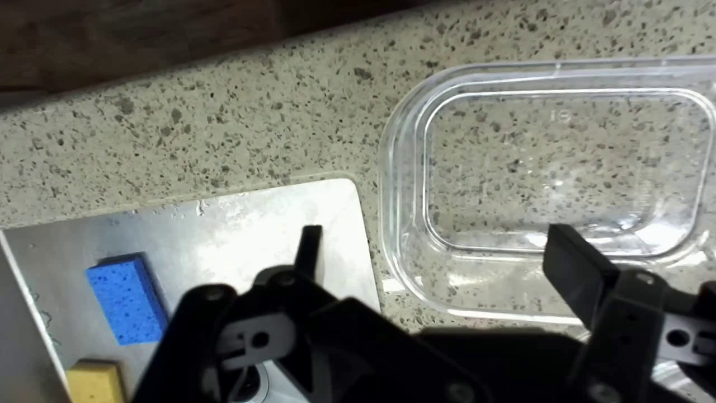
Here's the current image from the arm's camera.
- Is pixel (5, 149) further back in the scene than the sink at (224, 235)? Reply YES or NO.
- NO.
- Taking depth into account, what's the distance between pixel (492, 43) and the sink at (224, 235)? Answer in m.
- It's about 0.367 m.
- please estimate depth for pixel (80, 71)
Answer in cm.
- Its depth is about 124.3 cm.
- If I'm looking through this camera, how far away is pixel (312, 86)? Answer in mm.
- Roughly 257 mm from the viewpoint.
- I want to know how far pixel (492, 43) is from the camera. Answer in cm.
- The depth is 23.1 cm.
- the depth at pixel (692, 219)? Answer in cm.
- That's 23.8 cm.
